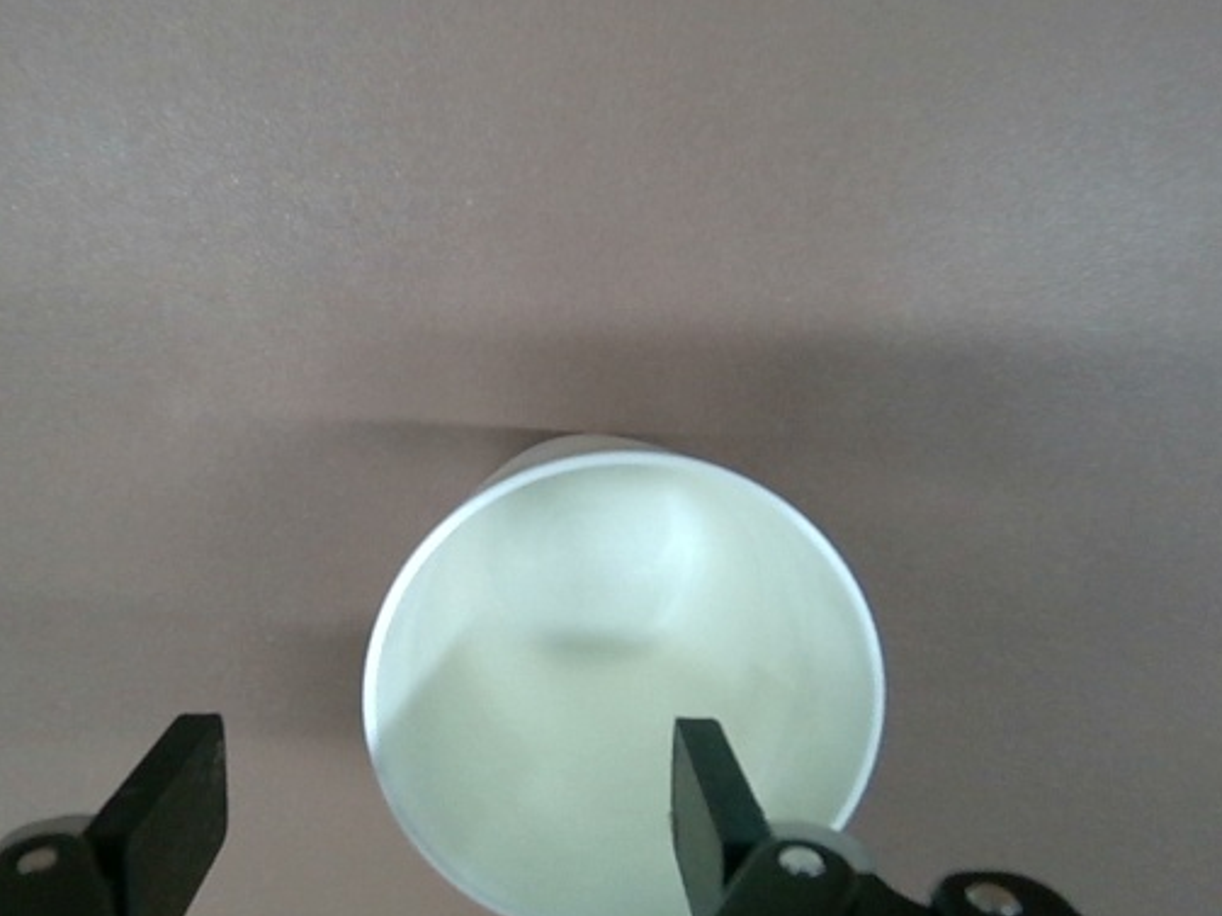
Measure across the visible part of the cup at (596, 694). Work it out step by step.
Actual size ≈ 7.6 cm
Edge pixels: (399, 823), (826, 545)
Size in the image = √((826 − 399)² + (823 − 545)²) = 510 px
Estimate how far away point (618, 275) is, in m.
0.21
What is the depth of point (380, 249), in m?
0.21
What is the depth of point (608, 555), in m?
0.22
